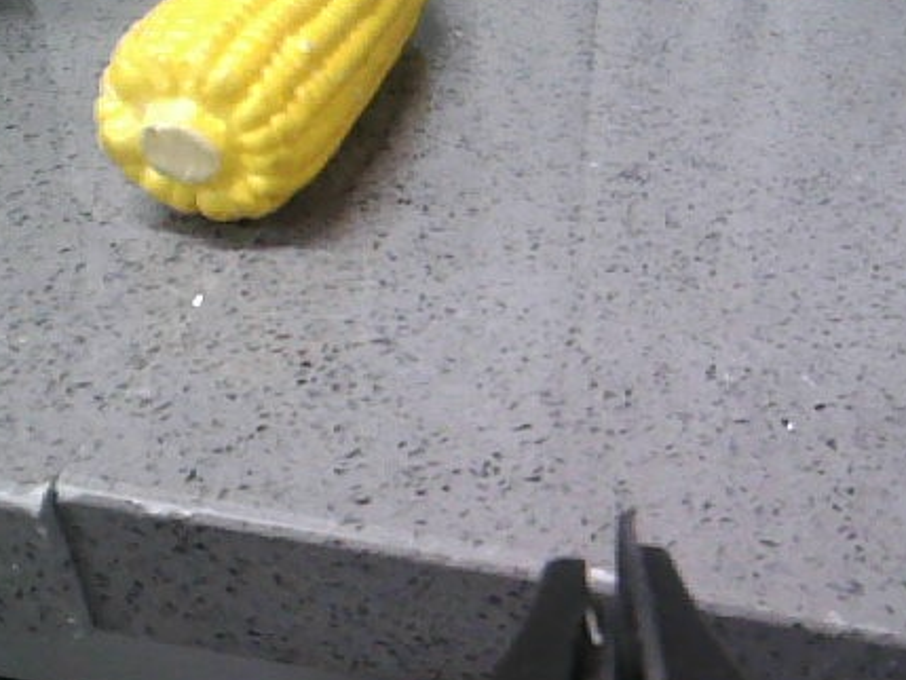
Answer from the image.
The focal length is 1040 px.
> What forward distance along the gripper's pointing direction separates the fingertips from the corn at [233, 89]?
5.3 inches
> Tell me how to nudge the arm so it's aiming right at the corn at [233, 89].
3.2 inches left, 1.7 inches up
